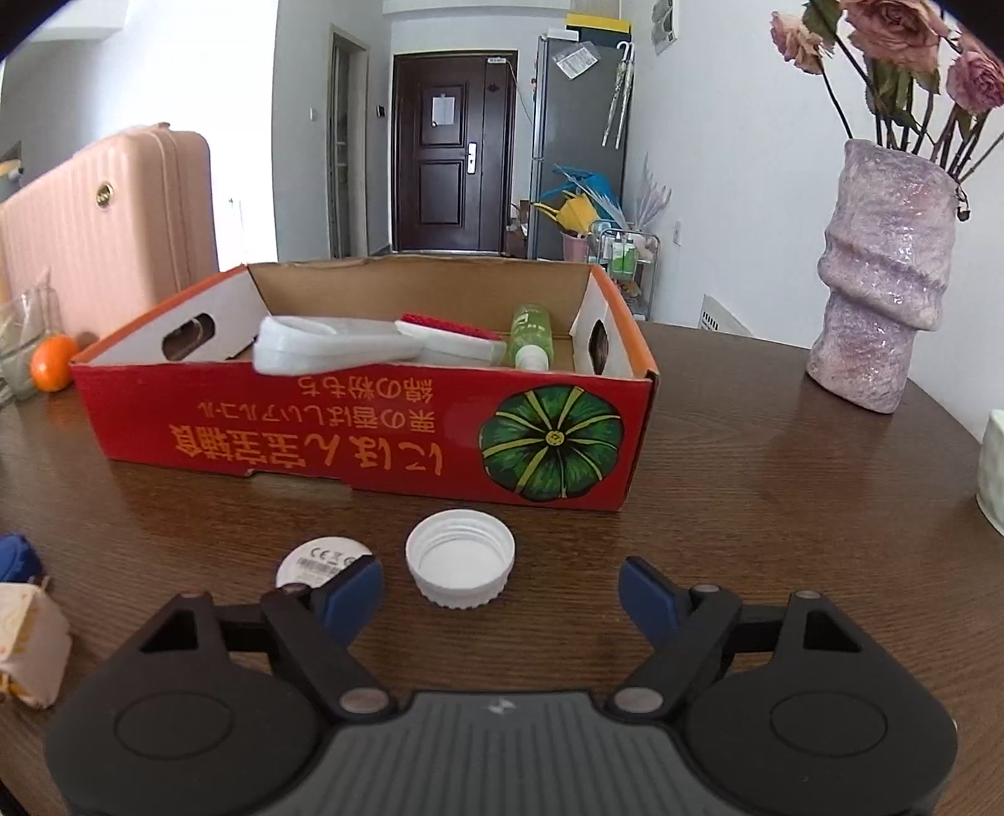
I need the width of the upturned white screw cap. (Unit: m) Number only. 0.041
Hey, which is nearer the camera, the green bottle or the upturned white screw cap? upturned white screw cap
what is distance of the flat white disc to the camera
(Unit: m) Number only. 0.172
What is the depth value of the purple vase? (Unit: m) Number only. 0.274
What's the depth of the red cardboard box in this frame? (Unit: m) Number only. 0.199
